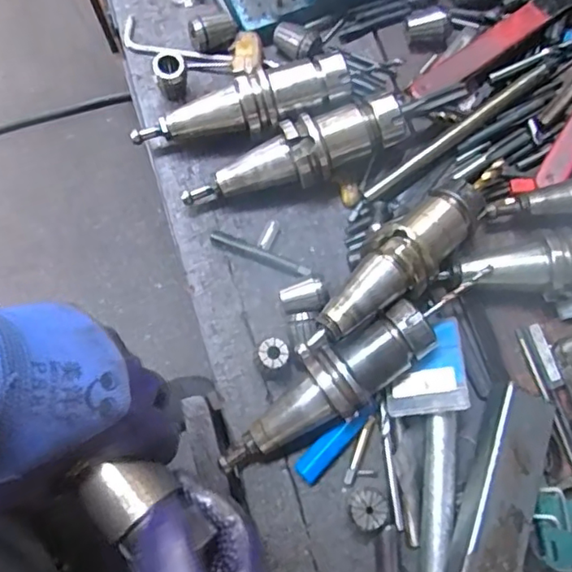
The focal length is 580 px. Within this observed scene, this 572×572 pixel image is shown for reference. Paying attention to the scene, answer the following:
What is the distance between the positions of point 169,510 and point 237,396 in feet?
0.59

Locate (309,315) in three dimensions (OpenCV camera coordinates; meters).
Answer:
(0.019, 0.025, 0.483)

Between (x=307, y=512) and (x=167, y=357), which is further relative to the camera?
(x=167, y=357)

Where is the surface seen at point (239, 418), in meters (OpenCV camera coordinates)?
(-0.039, 0.111, 0.488)

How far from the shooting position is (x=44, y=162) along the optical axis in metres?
1.35

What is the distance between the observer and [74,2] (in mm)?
1408

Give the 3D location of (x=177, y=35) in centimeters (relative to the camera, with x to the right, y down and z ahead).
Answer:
(-10.5, -24.2, 56.1)

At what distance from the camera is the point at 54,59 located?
4.581ft

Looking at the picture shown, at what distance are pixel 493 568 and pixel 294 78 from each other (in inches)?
16.44

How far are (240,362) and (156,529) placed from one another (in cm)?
20.1

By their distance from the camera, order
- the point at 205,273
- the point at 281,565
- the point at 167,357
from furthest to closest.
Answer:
the point at 167,357, the point at 205,273, the point at 281,565

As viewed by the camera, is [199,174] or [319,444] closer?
[319,444]

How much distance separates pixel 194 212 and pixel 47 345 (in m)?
0.25

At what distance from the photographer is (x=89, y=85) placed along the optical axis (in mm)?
1367

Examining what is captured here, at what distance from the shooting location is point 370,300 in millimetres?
445

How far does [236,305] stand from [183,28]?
27.6 cm

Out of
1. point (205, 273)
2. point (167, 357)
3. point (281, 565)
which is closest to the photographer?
point (281, 565)

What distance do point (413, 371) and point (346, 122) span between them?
0.711 feet

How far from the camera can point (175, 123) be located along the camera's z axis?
508 millimetres

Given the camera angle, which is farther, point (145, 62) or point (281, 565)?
point (145, 62)

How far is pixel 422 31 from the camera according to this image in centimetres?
55.2

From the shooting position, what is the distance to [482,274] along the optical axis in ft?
1.57

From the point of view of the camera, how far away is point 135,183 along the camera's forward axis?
1361mm
